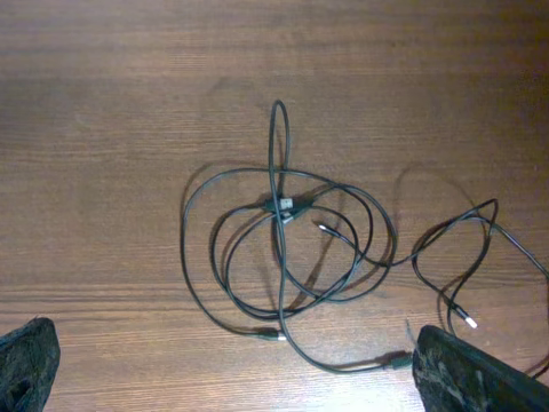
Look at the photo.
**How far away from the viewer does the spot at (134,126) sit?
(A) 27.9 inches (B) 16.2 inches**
B

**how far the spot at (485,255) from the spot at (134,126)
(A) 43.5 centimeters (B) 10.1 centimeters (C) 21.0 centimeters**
A

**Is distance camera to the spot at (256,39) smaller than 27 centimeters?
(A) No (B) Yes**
A

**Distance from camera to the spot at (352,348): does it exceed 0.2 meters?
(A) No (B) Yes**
B

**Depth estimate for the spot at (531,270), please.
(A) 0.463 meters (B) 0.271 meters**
A

